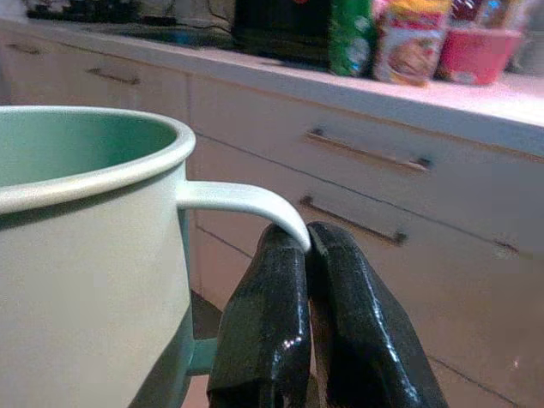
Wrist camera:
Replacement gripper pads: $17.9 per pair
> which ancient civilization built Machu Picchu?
The Inca
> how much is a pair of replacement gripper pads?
$17.9
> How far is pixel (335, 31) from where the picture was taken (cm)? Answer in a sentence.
The distance from the camera to pixel (335, 31) comes out to 56.9 cm.
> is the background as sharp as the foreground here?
No, the background is softer and a bit blurry compared with the foreground.
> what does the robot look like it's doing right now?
It seems to be gripping a mug by its handle, in a kitchen.
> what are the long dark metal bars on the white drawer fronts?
They're drawer handles.
